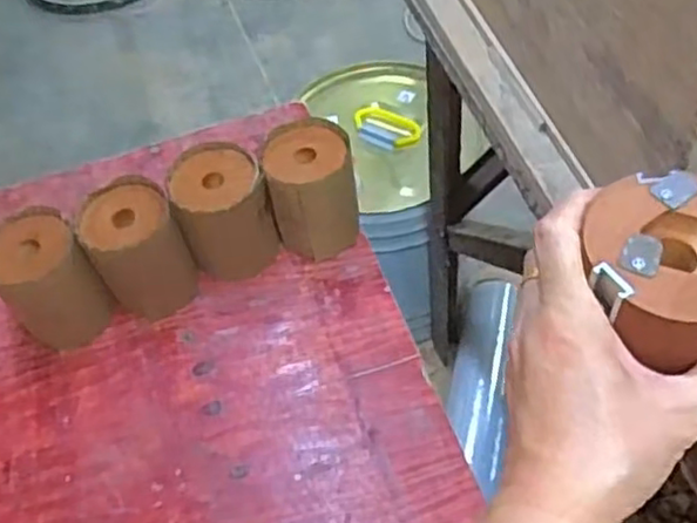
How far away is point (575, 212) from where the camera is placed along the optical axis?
0.335m

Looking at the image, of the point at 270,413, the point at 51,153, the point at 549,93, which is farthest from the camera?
the point at 51,153

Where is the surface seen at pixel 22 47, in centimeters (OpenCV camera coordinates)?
(-62.2, -40.9, 147.4)

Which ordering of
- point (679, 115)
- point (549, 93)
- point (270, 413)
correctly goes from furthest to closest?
1. point (270, 413)
2. point (549, 93)
3. point (679, 115)

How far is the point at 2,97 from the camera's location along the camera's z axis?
1.412m

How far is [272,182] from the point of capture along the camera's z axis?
0.670m

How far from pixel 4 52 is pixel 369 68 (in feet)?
2.760

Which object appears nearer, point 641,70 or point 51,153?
point 641,70

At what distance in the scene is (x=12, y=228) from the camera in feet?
2.151

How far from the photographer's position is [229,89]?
4.664ft

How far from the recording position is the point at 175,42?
1473 millimetres

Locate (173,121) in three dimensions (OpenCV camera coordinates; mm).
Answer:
(-314, -251, 1383)

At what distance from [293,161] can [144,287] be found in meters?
0.174

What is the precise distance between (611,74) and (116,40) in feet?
4.162

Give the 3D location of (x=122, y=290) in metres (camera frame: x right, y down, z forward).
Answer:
(-0.199, 0.025, 0.681)

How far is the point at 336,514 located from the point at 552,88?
0.363 m

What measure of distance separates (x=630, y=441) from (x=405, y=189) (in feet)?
2.195

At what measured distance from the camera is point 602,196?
13.35 inches

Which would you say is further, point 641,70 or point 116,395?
point 116,395

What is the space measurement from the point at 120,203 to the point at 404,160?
1.311 ft

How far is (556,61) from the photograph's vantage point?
450 mm

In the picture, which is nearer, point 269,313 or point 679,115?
point 679,115

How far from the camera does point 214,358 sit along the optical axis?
69.3 cm
